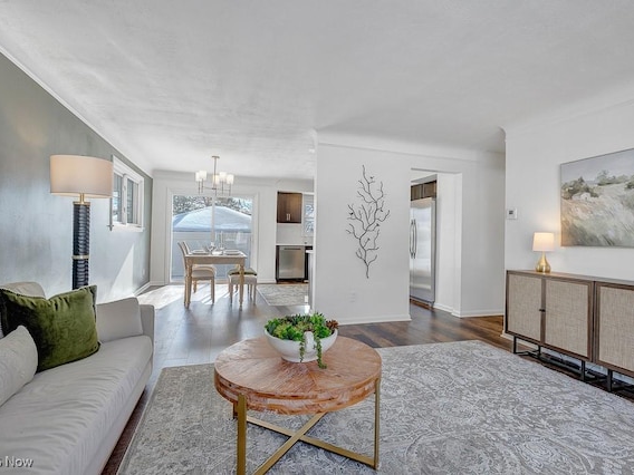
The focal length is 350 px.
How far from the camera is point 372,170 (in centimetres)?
453

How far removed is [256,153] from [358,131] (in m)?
2.00

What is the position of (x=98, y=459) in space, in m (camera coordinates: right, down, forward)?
(-0.88, 0.90, 1.43)

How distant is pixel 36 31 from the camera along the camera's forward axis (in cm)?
230

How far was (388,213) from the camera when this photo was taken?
15.0 ft

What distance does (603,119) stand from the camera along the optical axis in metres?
3.02

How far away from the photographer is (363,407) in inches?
85.8

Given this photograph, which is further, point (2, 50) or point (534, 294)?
point (534, 294)

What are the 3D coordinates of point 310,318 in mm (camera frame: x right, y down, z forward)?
(-29, 412, 1769)

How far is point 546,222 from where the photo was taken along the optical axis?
3518 mm

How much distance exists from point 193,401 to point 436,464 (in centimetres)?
150

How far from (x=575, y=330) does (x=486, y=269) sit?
7.32 feet

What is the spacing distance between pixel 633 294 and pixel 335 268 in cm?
282

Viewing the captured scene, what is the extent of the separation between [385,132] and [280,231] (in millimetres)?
4783

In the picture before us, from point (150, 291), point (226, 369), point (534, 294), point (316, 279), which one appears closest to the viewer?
point (226, 369)

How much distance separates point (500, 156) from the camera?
5045 mm

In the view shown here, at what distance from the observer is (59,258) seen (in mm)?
3134

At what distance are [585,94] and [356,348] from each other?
3.02 m

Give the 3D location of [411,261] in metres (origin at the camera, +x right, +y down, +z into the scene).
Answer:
(1.62, 0.41, 5.87)

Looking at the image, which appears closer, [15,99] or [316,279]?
[15,99]

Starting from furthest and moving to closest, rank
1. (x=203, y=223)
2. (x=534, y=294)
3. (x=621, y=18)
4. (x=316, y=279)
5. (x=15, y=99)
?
(x=203, y=223) > (x=316, y=279) > (x=534, y=294) > (x=15, y=99) > (x=621, y=18)

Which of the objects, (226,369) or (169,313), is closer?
(226,369)

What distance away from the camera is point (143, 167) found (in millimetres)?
6318
